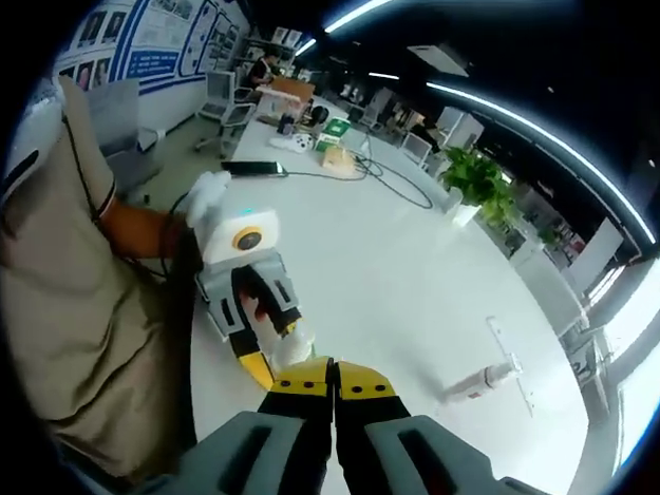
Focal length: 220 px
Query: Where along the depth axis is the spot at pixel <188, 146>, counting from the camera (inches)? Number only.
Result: 80.3
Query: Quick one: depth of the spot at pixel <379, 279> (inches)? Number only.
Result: 15.1
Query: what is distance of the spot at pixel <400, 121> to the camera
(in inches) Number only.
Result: 177.3
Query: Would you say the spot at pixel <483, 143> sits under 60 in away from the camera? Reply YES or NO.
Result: NO.
